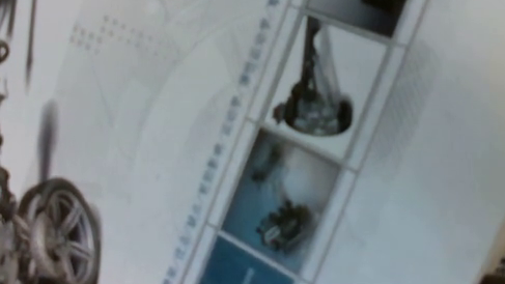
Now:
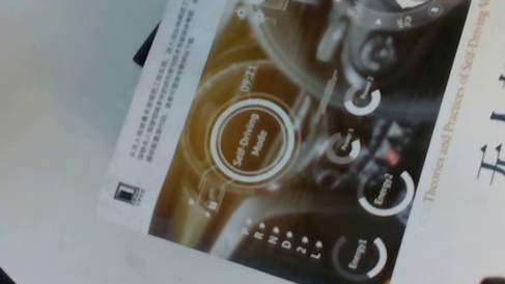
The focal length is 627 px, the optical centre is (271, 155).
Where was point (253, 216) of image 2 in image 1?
out of view
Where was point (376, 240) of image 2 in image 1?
out of view
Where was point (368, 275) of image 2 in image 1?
out of view
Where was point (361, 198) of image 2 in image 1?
out of view
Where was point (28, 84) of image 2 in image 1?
out of view
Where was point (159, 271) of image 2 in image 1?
out of view
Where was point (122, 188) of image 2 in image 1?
out of view
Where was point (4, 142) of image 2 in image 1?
out of view
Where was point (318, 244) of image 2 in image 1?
out of view
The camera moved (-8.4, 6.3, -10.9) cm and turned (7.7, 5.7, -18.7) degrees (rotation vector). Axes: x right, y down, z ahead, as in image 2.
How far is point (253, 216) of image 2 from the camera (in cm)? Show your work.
Match in image 1: out of view, so can't triangulate
Depth by eye ≈ 26.5 cm
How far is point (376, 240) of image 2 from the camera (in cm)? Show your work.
Match in image 1: out of view, so can't triangulate
Depth by eye ≈ 24.3 cm
